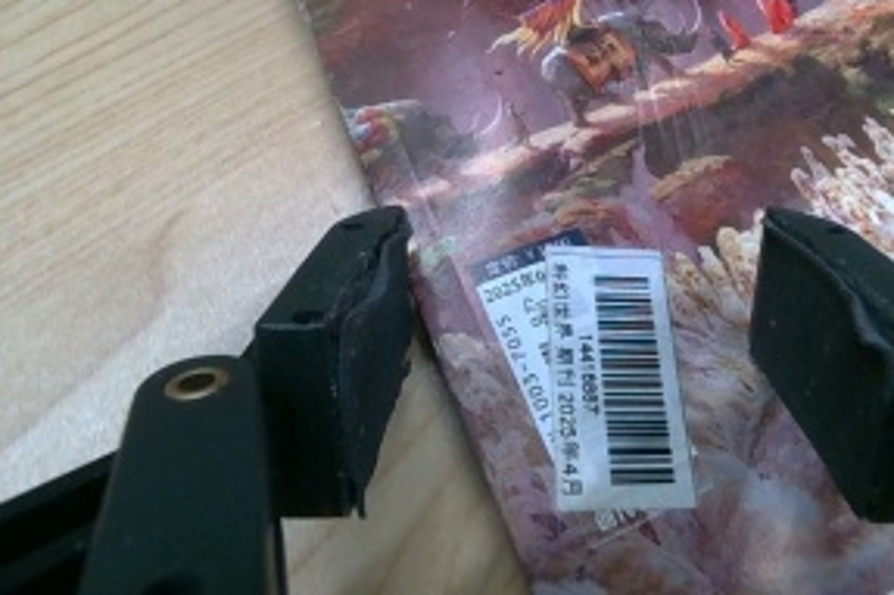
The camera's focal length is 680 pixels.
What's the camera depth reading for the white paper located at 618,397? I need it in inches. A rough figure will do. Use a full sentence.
The white paper located at 618,397 is at a depth of 4 inches.
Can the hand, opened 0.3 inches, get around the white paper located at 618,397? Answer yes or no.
no
